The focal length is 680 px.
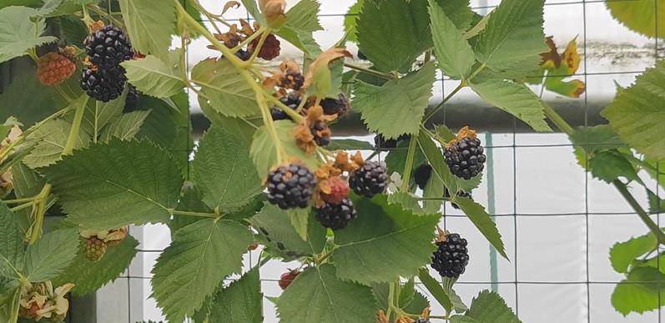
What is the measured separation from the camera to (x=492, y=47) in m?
0.53

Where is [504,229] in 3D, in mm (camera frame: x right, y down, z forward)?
(277, 109, 1100)

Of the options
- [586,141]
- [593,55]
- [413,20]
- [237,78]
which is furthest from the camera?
[593,55]

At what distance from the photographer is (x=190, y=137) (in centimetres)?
72

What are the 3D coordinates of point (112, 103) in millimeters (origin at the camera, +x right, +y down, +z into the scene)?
(-186, -49, 575)

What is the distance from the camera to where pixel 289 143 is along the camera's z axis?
13.5 inches

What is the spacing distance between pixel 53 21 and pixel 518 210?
0.74 metres

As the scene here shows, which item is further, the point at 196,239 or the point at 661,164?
the point at 661,164

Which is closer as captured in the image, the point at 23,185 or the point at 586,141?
the point at 23,185

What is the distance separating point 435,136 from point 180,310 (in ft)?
0.80

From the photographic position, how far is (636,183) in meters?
1.00

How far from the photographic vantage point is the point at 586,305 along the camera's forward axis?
1101 millimetres

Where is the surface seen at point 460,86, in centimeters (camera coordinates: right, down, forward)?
(10, -6, 52)

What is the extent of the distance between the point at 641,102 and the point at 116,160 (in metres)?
0.49

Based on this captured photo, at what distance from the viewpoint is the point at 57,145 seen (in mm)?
543

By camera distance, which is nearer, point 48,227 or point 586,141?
point 48,227

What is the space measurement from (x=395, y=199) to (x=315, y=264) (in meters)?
0.08

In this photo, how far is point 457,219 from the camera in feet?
3.41

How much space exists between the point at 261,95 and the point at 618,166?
0.67 m

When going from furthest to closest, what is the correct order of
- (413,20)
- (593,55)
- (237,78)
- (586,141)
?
1. (593,55)
2. (586,141)
3. (413,20)
4. (237,78)

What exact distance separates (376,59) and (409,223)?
16 centimetres

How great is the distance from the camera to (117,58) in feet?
1.55

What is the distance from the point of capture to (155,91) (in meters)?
0.45
